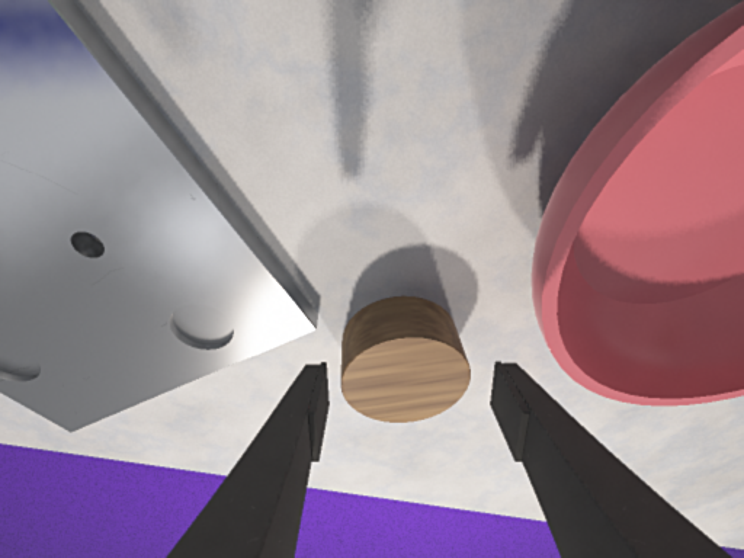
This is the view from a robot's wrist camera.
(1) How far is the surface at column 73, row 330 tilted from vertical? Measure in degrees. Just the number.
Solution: 90
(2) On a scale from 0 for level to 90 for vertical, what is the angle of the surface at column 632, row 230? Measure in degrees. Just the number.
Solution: 0
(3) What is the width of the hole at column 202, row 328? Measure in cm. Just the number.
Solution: 3
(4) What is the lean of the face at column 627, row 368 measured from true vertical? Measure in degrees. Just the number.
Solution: 21
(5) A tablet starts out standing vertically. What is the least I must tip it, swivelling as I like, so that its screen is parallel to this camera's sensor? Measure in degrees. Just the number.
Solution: 55
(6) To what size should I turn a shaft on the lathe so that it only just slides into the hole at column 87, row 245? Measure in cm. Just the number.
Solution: 1
